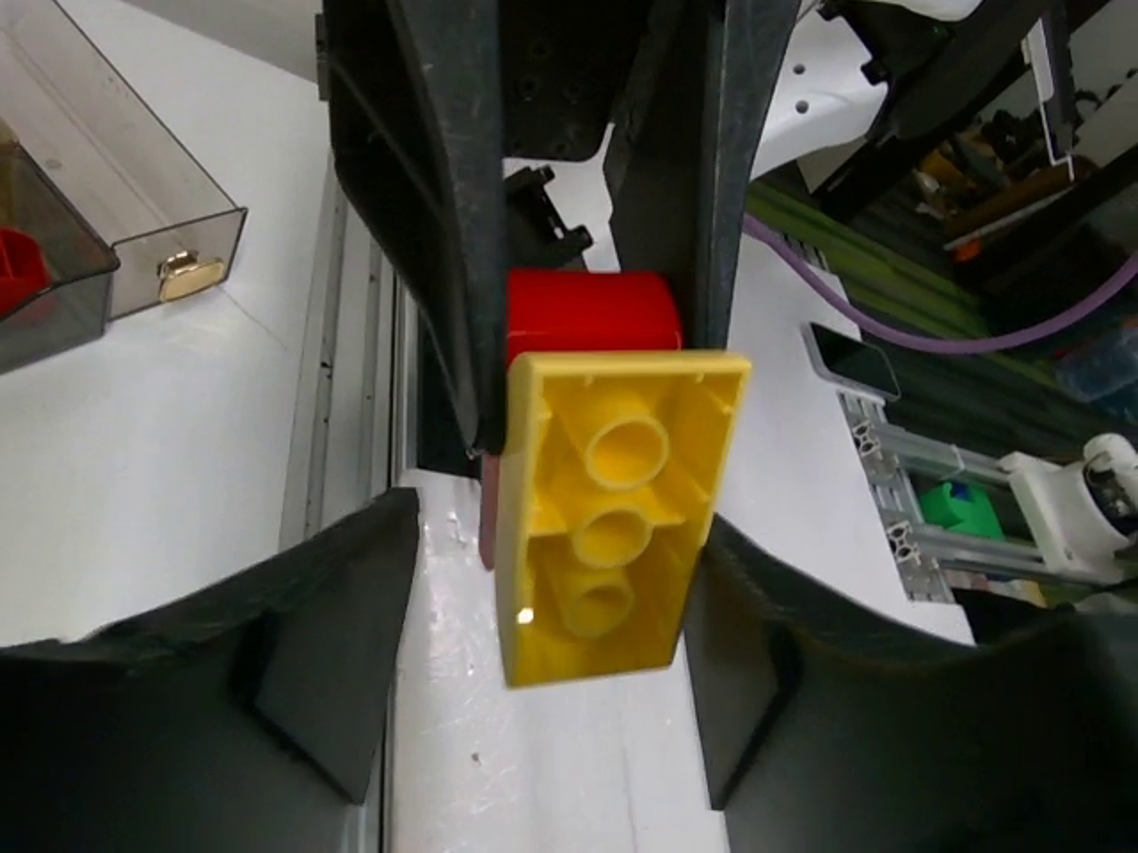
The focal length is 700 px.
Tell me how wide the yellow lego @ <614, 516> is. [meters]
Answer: 0.033 m.
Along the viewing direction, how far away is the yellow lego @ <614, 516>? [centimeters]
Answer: 10.5 cm.
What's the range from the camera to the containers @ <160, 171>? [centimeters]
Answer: 42.3 cm.
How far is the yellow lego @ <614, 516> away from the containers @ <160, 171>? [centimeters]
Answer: 44.4 cm.
